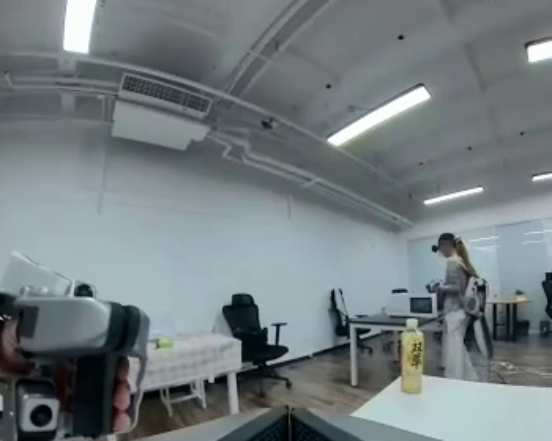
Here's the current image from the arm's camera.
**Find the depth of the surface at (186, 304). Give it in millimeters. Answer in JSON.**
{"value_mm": 2522}

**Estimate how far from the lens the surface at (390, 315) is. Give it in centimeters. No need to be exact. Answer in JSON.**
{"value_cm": 237}

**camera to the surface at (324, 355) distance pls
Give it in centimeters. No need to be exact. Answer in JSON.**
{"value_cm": 351}

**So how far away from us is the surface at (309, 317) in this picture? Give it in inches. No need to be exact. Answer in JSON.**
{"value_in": 140}

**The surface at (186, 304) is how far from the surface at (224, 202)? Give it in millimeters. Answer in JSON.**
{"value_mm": 1409}

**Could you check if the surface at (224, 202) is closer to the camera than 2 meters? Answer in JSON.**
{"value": false}

